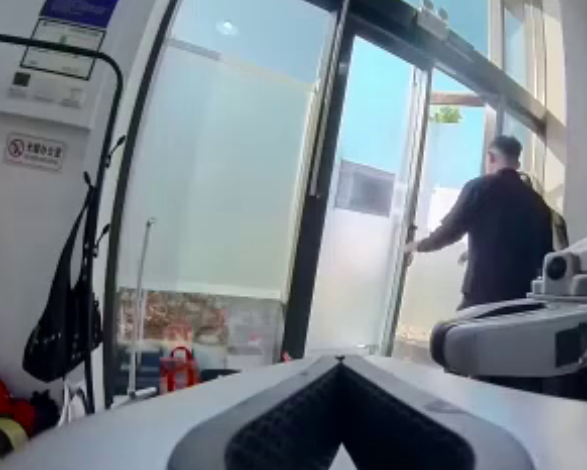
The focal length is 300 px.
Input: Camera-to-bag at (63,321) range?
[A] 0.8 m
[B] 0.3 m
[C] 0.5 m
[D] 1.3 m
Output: [A] 0.8 m
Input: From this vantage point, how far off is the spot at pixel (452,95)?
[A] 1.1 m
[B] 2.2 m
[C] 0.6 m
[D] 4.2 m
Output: [B] 2.2 m
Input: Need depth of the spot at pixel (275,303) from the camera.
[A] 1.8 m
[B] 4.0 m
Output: [A] 1.8 m
